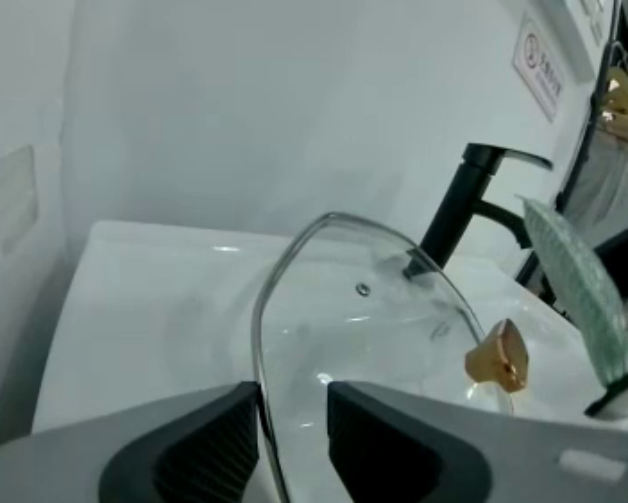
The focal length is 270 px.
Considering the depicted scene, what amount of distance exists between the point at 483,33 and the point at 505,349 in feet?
1.425

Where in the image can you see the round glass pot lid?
(373, 337)

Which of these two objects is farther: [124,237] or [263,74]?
[263,74]

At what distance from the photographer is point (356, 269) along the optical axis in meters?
0.304

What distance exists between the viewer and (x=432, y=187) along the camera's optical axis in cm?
39.3

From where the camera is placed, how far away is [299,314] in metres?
0.217

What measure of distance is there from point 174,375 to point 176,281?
7.1 cm

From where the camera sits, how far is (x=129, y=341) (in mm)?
124

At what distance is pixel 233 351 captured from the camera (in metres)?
0.156

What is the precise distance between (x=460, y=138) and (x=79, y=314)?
1.592 ft

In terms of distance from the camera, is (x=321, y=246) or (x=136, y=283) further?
(x=321, y=246)

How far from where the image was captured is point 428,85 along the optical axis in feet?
1.006

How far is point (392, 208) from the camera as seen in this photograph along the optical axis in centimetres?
37.9

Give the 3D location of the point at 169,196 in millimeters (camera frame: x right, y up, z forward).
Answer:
(-140, 55, 238)

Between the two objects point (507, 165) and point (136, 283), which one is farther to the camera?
point (507, 165)

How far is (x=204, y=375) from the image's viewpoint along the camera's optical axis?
5.27 inches

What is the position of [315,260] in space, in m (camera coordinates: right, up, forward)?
(0.002, -0.009, 0.284)

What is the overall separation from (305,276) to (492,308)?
12.28 inches
